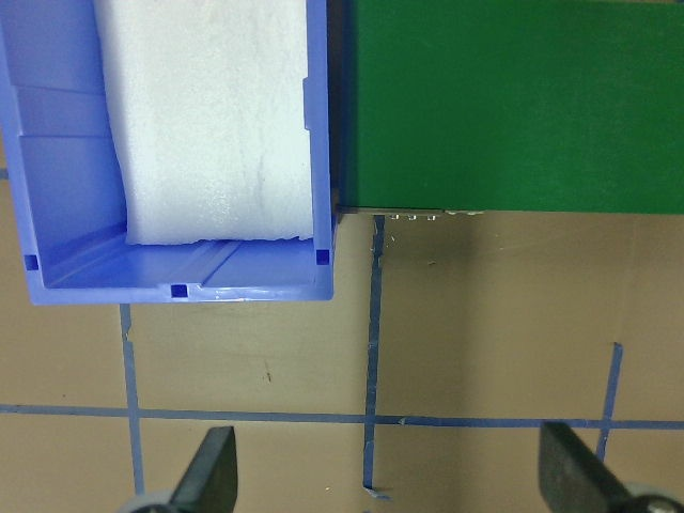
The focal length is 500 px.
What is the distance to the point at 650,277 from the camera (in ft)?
1.530

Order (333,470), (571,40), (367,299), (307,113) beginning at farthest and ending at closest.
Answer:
(333,470) > (367,299) > (571,40) > (307,113)

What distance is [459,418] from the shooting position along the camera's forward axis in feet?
1.651

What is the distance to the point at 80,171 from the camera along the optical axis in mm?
364

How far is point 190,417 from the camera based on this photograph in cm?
50.5

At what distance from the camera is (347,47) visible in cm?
34.9

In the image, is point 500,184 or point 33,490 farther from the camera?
point 33,490

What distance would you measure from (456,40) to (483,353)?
0.288 meters

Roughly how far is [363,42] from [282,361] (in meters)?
0.300

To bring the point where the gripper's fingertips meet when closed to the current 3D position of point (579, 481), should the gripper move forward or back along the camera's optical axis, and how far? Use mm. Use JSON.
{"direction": "back", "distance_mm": 42}

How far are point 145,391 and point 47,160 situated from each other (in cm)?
26.2

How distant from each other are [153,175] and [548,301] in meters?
0.374

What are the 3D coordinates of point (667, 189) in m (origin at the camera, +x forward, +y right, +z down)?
(0.371, 0.242, -0.052)

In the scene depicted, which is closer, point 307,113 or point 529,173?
point 307,113

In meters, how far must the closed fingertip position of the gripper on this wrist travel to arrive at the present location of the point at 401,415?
0.360

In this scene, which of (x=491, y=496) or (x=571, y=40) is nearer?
(x=571, y=40)

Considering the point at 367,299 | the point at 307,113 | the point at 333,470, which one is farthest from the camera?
the point at 333,470

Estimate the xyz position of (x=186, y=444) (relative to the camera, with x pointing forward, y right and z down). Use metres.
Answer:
(0.512, -0.164, 0.192)

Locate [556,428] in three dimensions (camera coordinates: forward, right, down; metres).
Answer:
(0.136, 0.058, 0.047)

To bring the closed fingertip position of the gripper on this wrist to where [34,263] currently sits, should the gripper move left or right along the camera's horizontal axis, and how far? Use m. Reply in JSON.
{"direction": "left", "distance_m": 0.213}

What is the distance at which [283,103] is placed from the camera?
39.4cm

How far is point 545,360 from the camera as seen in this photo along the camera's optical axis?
0.487m

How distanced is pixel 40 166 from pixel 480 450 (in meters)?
0.467

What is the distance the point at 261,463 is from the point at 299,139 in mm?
335

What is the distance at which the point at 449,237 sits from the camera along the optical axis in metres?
0.458

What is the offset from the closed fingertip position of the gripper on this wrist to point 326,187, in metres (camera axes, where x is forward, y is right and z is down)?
(0.154, -0.024, -0.102)

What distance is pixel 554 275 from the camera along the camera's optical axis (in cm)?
46.6
